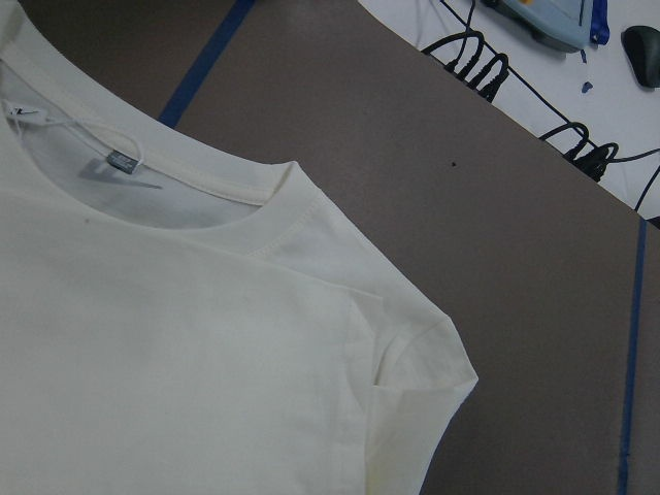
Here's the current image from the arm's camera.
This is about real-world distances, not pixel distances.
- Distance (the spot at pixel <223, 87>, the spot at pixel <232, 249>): 103 millimeters
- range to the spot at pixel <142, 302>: 241 millimeters
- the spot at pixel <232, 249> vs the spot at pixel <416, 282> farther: the spot at pixel <416, 282>
